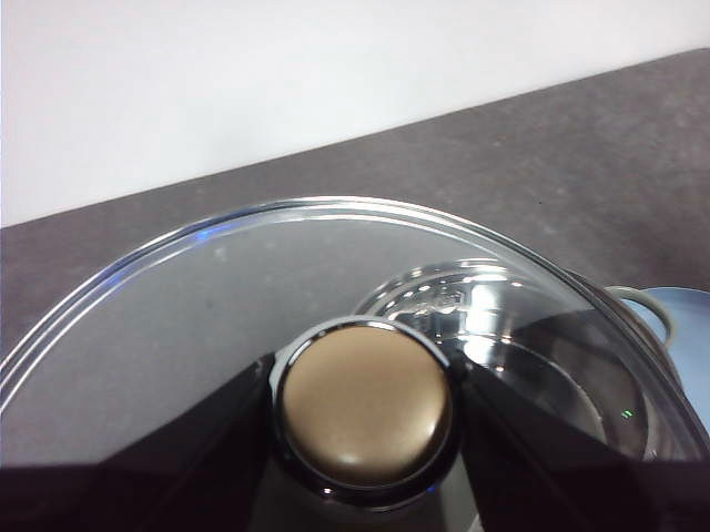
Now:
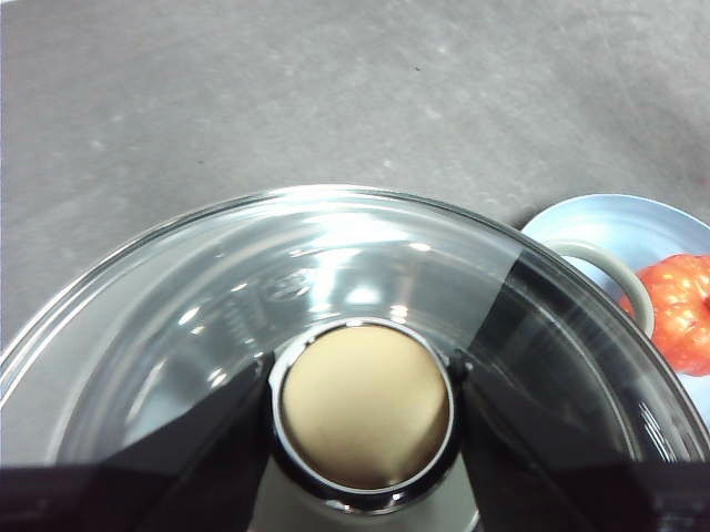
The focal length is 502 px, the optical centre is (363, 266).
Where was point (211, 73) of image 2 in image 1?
[399, 200]
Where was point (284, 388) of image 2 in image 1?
moved
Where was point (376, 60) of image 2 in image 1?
[511, 196]
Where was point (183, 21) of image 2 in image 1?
[384, 170]
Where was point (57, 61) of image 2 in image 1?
[307, 189]
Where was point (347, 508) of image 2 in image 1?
moved
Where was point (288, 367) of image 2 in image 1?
moved
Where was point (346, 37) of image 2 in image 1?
[490, 181]
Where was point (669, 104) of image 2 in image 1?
out of view
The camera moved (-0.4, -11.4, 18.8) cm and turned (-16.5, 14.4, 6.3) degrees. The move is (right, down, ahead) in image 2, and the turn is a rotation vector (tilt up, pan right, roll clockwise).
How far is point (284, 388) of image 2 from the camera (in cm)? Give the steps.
Match in image 1: it moved, so can't triangulate
Depth: about 10.9 cm
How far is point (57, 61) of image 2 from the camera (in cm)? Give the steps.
Match in image 1: (307, 189)
Lens distortion: small
Without the rotation = (307, 189) rotated by (16.5, -14.4, -6.3) degrees = (141, 33)
Disparity in x = 141 - 57 = 84 px
Pixels from centre = 141 - 363 = -222 px
Depth = (focal length * move right - pixels from centre * move ahead) / disparity = (502 * (-0.4) - (-222) * 18.8) / 84 = (-200.8 - (-4173.6)) / 84 = 3972.8 / 84 = 47.3 cm
